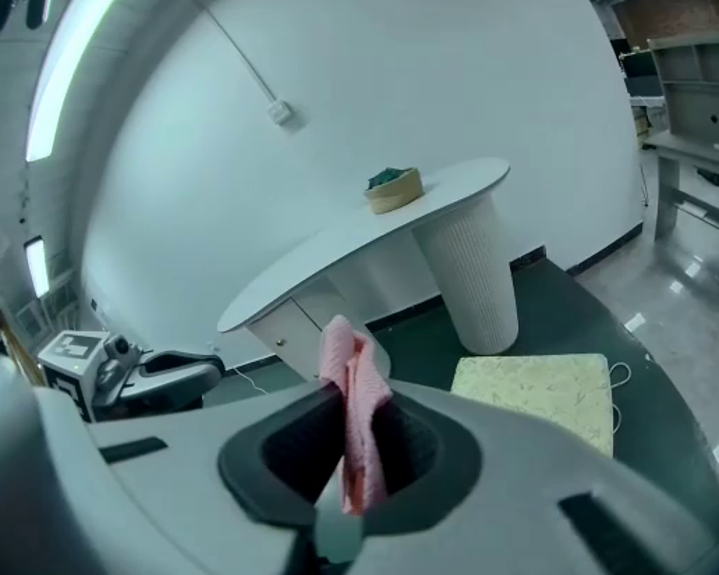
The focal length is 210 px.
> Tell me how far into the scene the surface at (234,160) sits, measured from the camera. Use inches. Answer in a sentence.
Relative to the camera, the surface at (234,160) sits at a depth of 33.5 in.
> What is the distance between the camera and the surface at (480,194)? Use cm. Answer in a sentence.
In this image, the depth of the surface at (480,194) is roughly 41.3 cm.
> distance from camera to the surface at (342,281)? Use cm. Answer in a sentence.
Measured from the camera, the surface at (342,281) is 119.7 cm away.
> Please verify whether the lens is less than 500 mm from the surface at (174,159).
no
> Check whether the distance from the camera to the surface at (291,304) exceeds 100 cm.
no
